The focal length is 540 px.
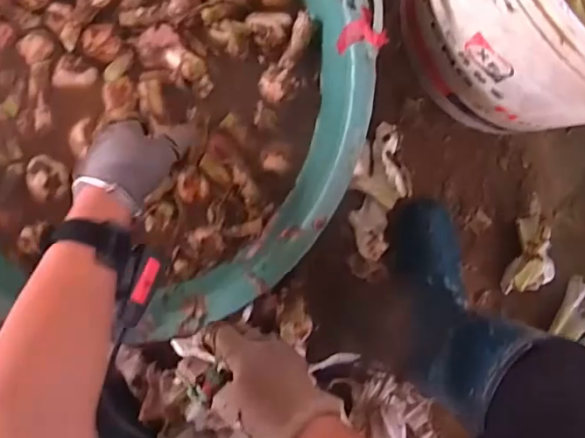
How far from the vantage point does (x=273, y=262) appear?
0.477 metres

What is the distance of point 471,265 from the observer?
65.7 cm

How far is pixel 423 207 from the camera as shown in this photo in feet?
2.024

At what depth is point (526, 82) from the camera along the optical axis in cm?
42.0

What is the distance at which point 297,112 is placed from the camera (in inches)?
21.43

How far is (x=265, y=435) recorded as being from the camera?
1.236 feet

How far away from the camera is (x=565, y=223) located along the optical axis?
25.64 inches

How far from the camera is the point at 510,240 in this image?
646mm

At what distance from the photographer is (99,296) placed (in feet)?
1.182
